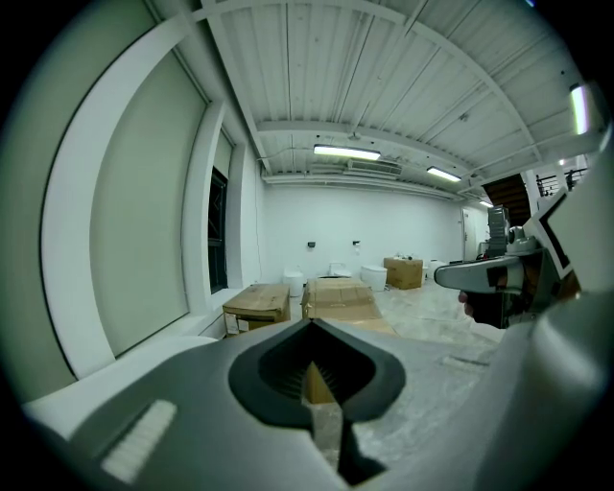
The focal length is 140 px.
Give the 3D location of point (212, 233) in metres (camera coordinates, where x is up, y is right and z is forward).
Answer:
(0.188, -1.205, 1.636)

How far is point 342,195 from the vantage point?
10.531 feet

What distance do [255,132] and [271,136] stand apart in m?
0.385

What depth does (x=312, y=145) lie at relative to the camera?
2219mm

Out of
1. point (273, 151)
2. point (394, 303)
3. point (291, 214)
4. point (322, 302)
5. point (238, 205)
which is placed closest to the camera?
point (322, 302)

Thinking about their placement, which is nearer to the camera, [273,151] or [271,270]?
[273,151]

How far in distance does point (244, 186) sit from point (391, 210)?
3.322 meters

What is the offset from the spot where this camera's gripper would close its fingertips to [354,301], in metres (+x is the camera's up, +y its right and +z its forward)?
(-0.348, 0.340, 0.920)

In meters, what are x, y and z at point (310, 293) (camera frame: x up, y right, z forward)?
(-0.342, 0.016, 1.061)

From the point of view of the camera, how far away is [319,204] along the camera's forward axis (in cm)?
317.2

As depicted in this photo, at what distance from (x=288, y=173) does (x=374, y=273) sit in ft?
9.488

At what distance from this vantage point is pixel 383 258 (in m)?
3.274

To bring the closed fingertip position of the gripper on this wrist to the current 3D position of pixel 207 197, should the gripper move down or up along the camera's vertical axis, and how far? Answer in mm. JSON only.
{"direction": "up", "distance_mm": 484}

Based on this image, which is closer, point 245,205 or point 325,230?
point 245,205

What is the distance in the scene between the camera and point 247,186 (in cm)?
197.7

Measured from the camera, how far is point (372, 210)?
3.255 m

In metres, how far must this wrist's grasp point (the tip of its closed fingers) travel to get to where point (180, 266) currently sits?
1.295

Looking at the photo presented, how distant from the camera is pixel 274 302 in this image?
1.080 metres

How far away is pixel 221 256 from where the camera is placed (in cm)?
171.3

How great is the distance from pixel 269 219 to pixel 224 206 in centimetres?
135.7

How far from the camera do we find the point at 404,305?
1.945m

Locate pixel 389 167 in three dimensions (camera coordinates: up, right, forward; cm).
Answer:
(164.0, 164.9, 248.5)

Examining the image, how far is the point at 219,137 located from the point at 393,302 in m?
3.394

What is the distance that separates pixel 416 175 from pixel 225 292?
453.1 centimetres

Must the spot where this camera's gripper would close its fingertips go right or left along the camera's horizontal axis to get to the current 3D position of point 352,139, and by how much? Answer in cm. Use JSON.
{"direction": "right", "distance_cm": 59.4}

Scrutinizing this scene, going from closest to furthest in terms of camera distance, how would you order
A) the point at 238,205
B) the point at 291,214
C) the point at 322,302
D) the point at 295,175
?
the point at 322,302 → the point at 238,205 → the point at 295,175 → the point at 291,214
